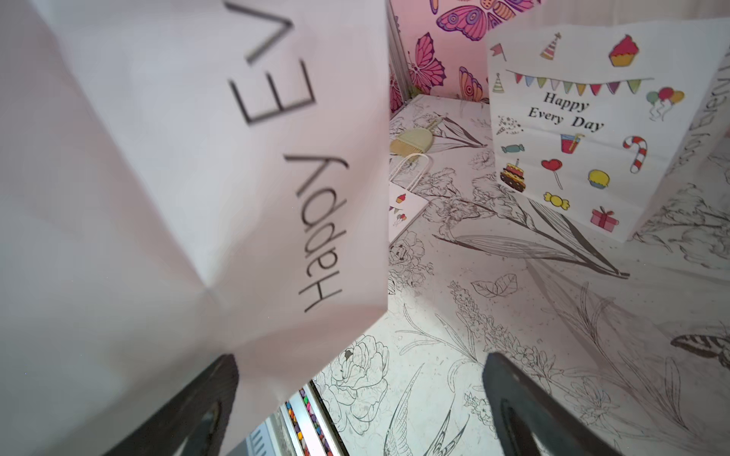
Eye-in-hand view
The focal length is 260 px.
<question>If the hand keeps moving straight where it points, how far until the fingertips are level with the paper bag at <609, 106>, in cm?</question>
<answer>Close to 24.5cm.</answer>
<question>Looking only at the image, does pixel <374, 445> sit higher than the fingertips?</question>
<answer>No.</answer>
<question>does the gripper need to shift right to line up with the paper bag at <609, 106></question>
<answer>yes</answer>
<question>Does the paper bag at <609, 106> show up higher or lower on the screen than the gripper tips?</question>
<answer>In the image, the paper bag at <609, 106> appears higher than the gripper tips.</answer>
